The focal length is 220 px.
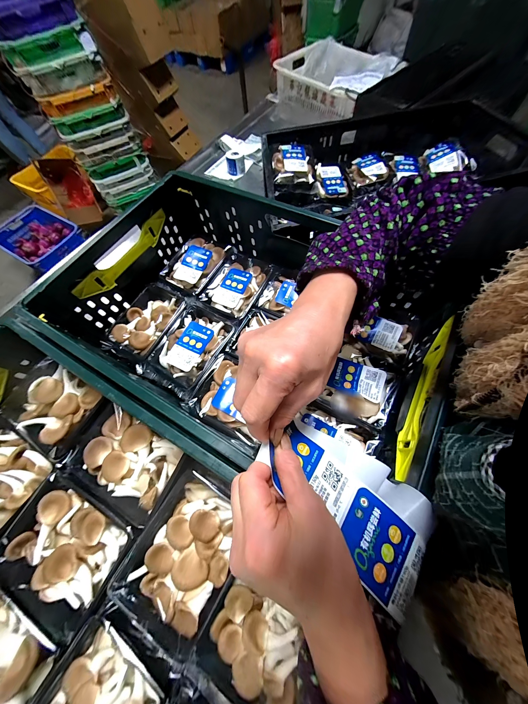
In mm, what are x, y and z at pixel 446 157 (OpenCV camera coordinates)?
(528, -563, 647)

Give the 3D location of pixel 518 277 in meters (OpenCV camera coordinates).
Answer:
(0.184, -0.054, 0.161)

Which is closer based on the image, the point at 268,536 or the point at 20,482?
the point at 268,536

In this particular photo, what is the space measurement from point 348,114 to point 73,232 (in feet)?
6.045

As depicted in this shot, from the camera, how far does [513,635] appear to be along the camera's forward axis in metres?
0.142

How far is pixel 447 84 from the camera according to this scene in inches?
34.14

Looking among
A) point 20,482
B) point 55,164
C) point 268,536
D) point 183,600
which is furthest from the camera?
point 55,164

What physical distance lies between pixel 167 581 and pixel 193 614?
0.046m

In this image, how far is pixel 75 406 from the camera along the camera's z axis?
0.359m

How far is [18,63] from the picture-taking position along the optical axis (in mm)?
1033

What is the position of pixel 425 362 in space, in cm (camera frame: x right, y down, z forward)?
(25.4, 1.6, 35.2)

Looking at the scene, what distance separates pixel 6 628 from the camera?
26.5 centimetres

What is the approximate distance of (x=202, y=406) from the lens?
0.401m

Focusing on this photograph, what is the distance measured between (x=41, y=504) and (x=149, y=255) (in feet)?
1.579

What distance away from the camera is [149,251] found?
1.683 ft

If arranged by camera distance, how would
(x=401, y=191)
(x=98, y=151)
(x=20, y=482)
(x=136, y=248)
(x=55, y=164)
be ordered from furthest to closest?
(x=55, y=164)
(x=98, y=151)
(x=136, y=248)
(x=20, y=482)
(x=401, y=191)

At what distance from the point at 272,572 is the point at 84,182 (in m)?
2.413

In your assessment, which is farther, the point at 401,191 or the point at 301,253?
the point at 301,253

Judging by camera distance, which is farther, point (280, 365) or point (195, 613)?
point (195, 613)

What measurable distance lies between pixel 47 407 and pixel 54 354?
142 millimetres

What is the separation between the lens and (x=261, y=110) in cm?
114.7

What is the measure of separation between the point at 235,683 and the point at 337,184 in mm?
973

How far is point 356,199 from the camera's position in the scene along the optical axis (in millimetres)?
638
